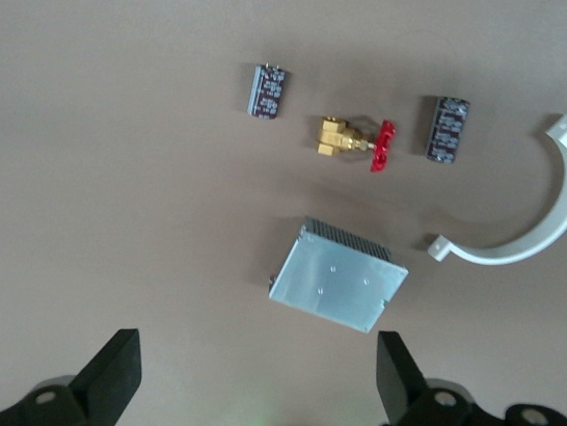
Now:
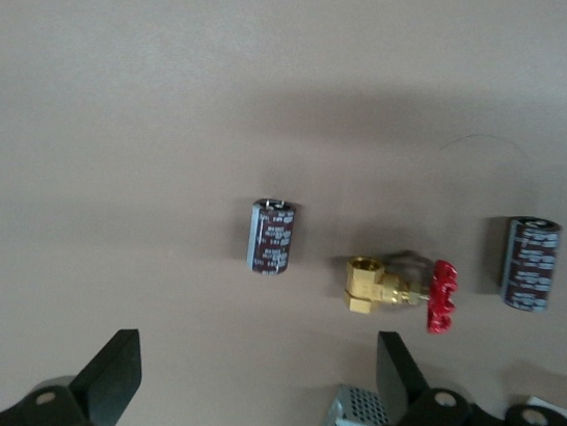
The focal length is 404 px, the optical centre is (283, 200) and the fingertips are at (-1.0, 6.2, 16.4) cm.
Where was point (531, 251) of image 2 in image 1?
[447, 118]
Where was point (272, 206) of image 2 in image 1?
[270, 68]
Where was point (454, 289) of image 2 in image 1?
[392, 140]
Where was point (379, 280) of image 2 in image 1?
[341, 130]
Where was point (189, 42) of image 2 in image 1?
out of view
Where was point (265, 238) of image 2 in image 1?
[263, 90]
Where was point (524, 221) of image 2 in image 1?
[447, 98]
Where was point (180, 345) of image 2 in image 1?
[189, 176]
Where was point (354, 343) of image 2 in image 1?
[319, 184]
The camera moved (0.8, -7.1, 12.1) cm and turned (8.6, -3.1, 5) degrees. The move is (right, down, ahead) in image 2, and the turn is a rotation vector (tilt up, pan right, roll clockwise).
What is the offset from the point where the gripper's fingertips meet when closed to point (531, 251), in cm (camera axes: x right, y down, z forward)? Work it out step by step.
Same point in image 1: (447, 118)
Lens distortion: small
Corrected for the turn = (447, 118) rotated by (-8.6, 3.1, -5) degrees = (464, 164)
Parallax in y = 164 − 251 = -87 px
Pixels from centre = 164 − 200 = -36 px
Depth = (focal length × move down − pixels from centre × move ahead) ÷ parallax = (404 × (-7.1) − (-36) × 12.1) ÷ (-87) = (-2868.4 − (-435.6)) ÷ (-87) = -2432.8 ÷ (-87) = 28.0 cm
Right of the camera ≈ 17.4 cm
Down from the camera ≈ 3.6 cm
Offset = (right, down, depth) − fingertips = (17.4, 3.6, 28.0) − (-1.0, 6.2, 16.4) = (18.4, -2.6, 11.6) cm
Between the fingers? no
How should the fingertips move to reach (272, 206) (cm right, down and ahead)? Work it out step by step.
Same point in image 1: (270, 68)
Lens distortion: small
Corrected for the turn = (270, 68) rotated by (-8.6, 3.1, -5) degrees = (284, 133)
Parallax in y = 133 − 206 = -73 px
Pixels from centre = 133 − 200 = -67 px
Depth = (focal length × move down − pixels from centre × move ahead) ÷ parallax = (404 × (-7.1) − (-67) × 12.1) ÷ (-73) = (-2868.4 − (-810.7)) ÷ (-73) = -2057.7 ÷ (-73) = 28.2 cm
Right of the camera = (x − centre x) × depth ÷ focal length = (272 − 283) × 28.2 ÷ 404 = -0.8 cm
Down from the camera = (y − centre y) × depth ÷ focal length = (206 − 200) × 28.2 ÷ 404 = 0.4 cm
Offset = (right, down, depth) − fingertips = (-0.8, 0.4, 28.2) − (-1.0, 6.2, 16.4) = (0.2, -5.8, 11.8) cm
Between the fingers? no
